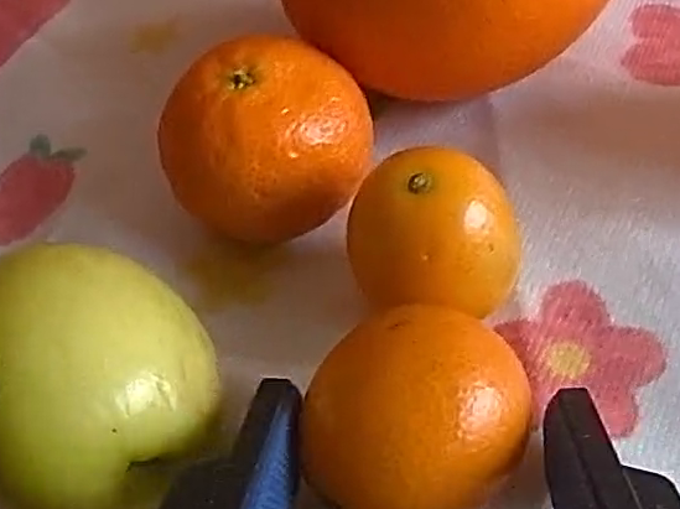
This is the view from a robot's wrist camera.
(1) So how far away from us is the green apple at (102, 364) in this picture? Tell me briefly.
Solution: Somewhere near 4 inches.
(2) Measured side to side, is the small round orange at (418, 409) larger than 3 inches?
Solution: no
